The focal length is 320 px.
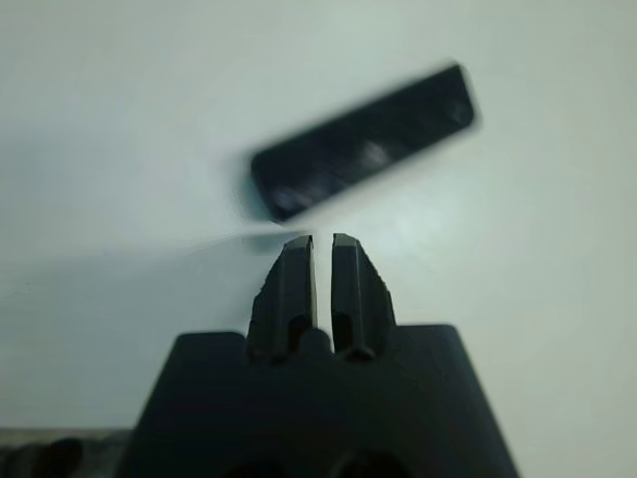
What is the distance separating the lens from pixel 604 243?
0.176 meters

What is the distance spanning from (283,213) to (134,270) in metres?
0.056

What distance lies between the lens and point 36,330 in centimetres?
10.8

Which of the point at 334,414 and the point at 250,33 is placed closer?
the point at 334,414

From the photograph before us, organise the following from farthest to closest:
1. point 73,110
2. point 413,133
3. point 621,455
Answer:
1. point 621,455
2. point 413,133
3. point 73,110

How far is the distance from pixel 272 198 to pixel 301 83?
4.7 centimetres

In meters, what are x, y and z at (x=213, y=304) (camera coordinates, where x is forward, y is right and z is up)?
(0.123, -0.040, -0.025)

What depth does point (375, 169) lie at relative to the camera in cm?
12.7

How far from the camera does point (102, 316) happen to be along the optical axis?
0.113 metres

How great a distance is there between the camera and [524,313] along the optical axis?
0.165 m

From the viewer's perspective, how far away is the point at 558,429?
0.180m

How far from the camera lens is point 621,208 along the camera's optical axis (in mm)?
178

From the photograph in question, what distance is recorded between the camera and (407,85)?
0.133 meters

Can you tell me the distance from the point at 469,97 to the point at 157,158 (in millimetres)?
124

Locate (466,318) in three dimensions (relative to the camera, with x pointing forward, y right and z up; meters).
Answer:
(0.155, 0.072, -0.039)

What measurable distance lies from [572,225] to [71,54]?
0.751 feet

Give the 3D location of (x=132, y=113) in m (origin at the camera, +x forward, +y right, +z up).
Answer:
(0.112, -0.063, 0.042)

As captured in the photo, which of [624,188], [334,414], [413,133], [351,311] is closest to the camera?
[334,414]

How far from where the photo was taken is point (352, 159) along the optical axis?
0.124 m

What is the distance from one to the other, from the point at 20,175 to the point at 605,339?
0.290m

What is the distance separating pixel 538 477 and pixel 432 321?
13.1 cm

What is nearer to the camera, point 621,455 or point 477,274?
point 477,274
